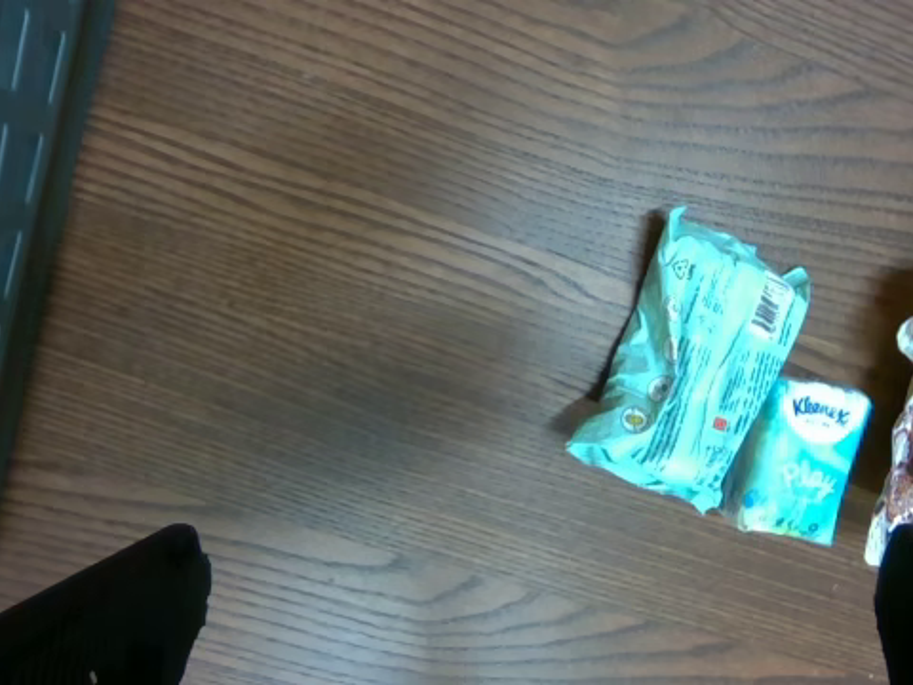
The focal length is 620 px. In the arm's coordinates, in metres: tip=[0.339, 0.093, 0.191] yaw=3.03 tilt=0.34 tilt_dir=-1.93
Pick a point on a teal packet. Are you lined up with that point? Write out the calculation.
Teal packet: pixel (714, 324)
Going straight down, the gripper lands at: (473, 364)
Gap right in the picture ≈ 0.105 m
Gap up in the picture ≈ 0.022 m
Picture right, in the arm's axes = (cos(yaw), sin(yaw)) = (cos(3.03), sin(3.03)) = (-0.994, 0.111)
Picture up, in the arm's axes = (-sin(yaw), cos(yaw)) = (-0.111, -0.994)
Move = gap right × picture right + gap up × picture up = 0.105 × (-0.994, 0.111) + 0.022 × (-0.111, -0.994) = (-0.107, -0.010) m
Target = tip + move = (0.339, 0.093) + (-0.107, -0.010) = (0.232, 0.083) m
Distance to move = √((-0.107)² + (-0.010)²) = 0.107 m
Lined up (within 0.02 m)? 0.107 ≥ 0.02, so no
